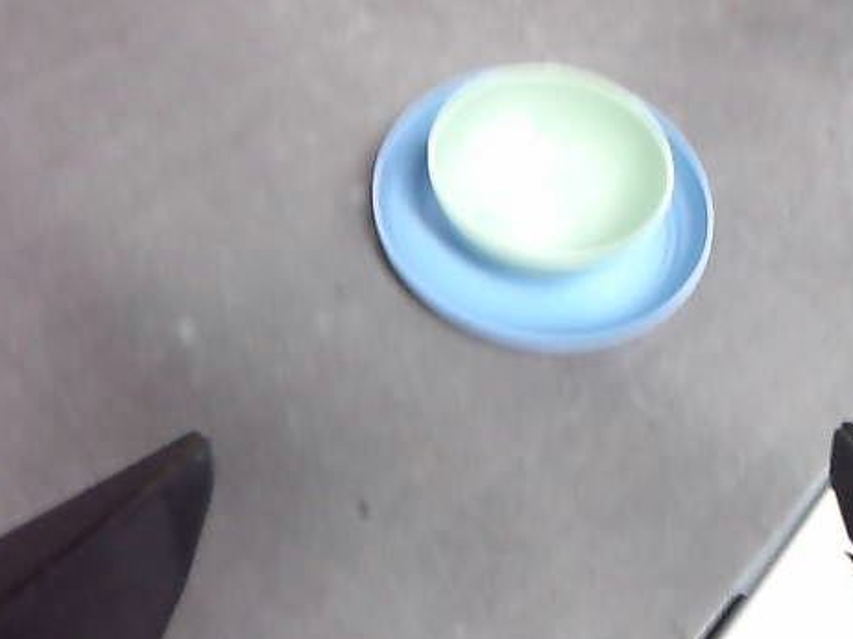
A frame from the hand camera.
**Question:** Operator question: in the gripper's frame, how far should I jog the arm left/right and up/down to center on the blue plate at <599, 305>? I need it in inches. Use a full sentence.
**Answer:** In the end effector's frame, pointing the fingers straight at the blue plate at <599, 305> calls for a shift of 1.6 inches to the right and 4.8 inches down.

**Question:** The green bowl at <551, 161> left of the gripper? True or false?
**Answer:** False

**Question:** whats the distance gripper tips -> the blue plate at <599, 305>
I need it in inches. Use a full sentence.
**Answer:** Distance from the claw tips to the blue plate at <599, 305> is estimated at 13.8 inches.

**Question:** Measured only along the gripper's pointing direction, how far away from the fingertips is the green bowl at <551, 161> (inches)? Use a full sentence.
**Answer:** Measured along the approach axis, the fingertips are short of the green bowl at <551, 161> by 15.9 inches.

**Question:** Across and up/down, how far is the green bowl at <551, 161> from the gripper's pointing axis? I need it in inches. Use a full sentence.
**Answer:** To center the green bowl at <551, 161> on the tool axis, the gripper moves 0.6 inches to the right and 2.3 inches down.

